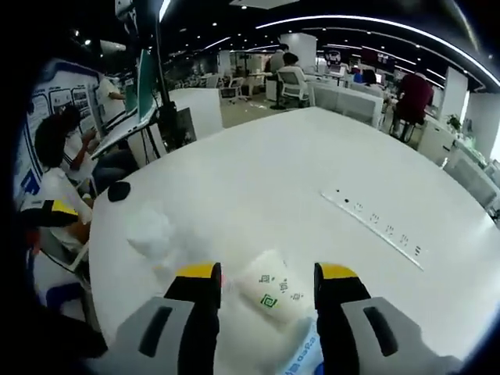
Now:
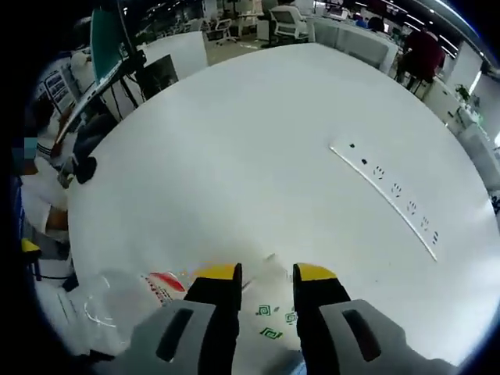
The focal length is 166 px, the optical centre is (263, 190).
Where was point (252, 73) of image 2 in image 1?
[262, 138]
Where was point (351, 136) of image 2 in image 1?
[337, 184]
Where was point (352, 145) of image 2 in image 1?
[338, 190]
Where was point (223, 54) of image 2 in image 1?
[235, 113]
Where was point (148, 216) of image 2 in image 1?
[178, 235]
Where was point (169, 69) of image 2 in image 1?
[186, 120]
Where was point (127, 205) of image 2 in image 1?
[159, 226]
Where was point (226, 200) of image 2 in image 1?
[242, 228]
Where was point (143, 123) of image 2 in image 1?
[173, 168]
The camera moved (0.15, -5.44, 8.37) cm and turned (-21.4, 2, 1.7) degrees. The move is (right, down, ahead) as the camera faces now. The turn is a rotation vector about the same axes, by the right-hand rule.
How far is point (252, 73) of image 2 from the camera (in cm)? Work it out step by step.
Match in image 1: (262, 138)
Lens distortion: too large to triangulate
Estimated depth ≈ 36.8 cm
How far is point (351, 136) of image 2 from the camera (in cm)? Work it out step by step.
Match in image 1: (337, 184)
Lens distortion: too large to triangulate
Estimated depth ≈ 26.0 cm
